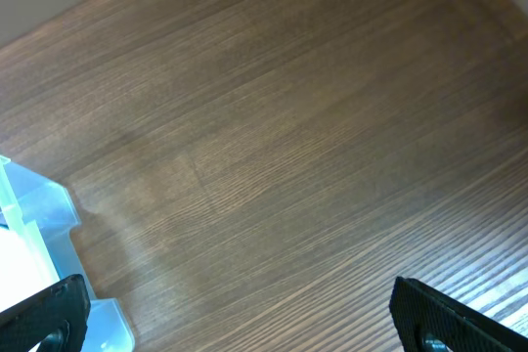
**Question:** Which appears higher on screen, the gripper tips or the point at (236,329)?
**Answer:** the gripper tips

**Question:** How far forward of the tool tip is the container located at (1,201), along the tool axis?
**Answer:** around 16.5 centimetres

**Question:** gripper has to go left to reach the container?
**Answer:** yes

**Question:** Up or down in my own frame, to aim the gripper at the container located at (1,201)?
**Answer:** down

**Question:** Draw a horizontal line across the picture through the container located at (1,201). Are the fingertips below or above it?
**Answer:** below

